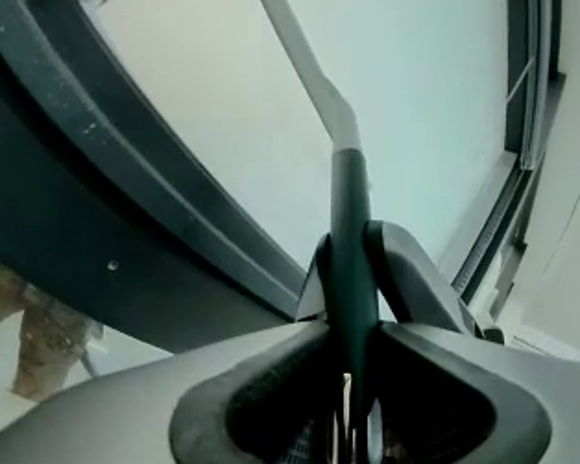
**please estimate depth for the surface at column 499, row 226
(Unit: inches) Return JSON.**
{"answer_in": 26.2}

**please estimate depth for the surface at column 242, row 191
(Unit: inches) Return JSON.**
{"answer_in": 9.9}

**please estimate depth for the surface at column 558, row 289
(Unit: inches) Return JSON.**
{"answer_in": 82.9}

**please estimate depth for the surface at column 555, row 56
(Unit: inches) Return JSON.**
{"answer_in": 30.2}

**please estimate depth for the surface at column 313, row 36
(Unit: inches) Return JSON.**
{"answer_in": 8.7}

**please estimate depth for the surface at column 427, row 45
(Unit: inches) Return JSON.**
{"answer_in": 12.5}

